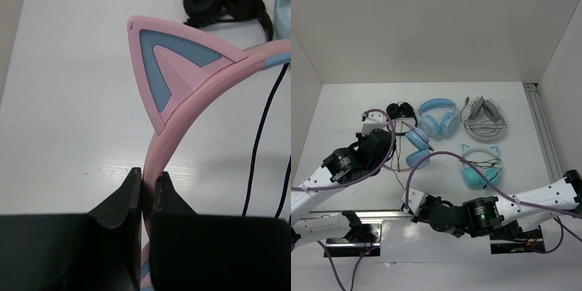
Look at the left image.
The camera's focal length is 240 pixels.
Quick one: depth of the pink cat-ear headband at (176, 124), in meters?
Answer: 0.110
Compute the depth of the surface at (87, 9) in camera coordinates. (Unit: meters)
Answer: 0.505
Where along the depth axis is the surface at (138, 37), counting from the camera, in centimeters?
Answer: 10.0
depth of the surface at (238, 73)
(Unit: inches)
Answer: 3.9
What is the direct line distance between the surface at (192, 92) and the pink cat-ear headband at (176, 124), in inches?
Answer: 0.6
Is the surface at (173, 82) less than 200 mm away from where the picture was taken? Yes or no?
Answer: Yes
